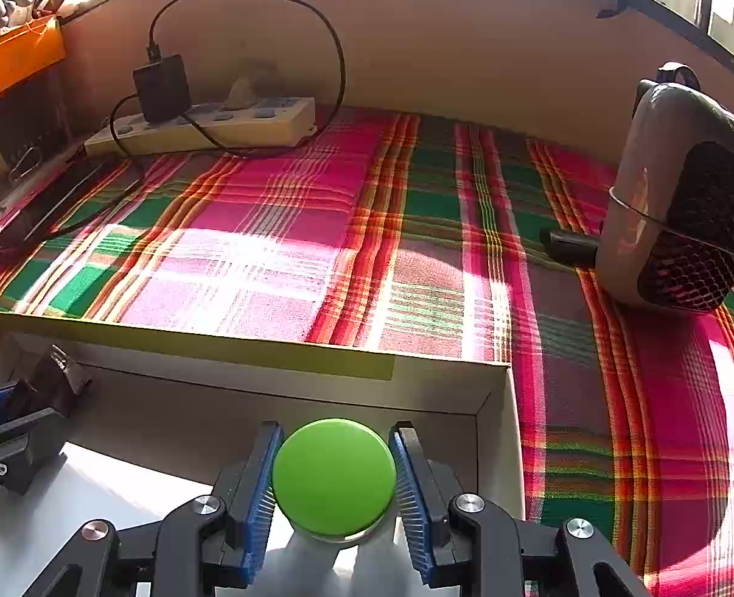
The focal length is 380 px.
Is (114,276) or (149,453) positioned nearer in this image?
(149,453)

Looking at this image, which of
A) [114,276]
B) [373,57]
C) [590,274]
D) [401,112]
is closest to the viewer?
[114,276]

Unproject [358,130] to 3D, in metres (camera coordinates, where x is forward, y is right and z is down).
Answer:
(0.334, -0.006, -0.161)

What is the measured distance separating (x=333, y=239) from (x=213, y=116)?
0.210 meters

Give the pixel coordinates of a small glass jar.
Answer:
[334,476]

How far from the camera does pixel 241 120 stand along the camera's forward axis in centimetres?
29.1

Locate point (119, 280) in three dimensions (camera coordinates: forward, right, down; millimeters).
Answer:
(185, -144, -14)

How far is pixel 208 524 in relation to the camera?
0.211ft

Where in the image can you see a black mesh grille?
(686, 198)

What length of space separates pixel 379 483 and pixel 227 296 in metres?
0.125

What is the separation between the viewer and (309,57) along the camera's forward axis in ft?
1.146

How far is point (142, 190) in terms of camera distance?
0.261m

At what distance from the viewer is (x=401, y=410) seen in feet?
0.451

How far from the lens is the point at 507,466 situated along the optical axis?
99mm

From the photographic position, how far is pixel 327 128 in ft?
1.097

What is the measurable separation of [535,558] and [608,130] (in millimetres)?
435

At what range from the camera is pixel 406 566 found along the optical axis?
0.324 ft

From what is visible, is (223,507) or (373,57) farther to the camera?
(373,57)

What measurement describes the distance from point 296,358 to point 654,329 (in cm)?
20.9
